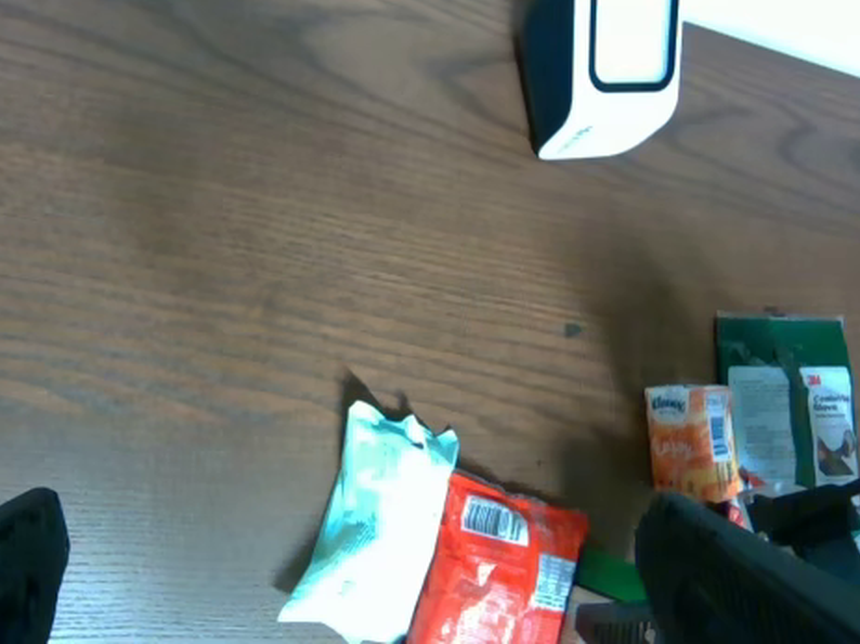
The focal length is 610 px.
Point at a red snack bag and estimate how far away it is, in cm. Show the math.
Pixel: (509, 540)
Edges: (434, 558), (567, 593)
Size in the image = √((567 − 434)² + (593 − 558)²) = 138 px
Real size ≈ 8.7 cm
Depth = focal length × real size ÷ size in the image = 610 × 8.7 ÷ 138 = 38.5 cm
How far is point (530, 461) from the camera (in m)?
0.408
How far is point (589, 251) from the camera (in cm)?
44.6
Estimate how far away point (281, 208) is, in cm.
37.7
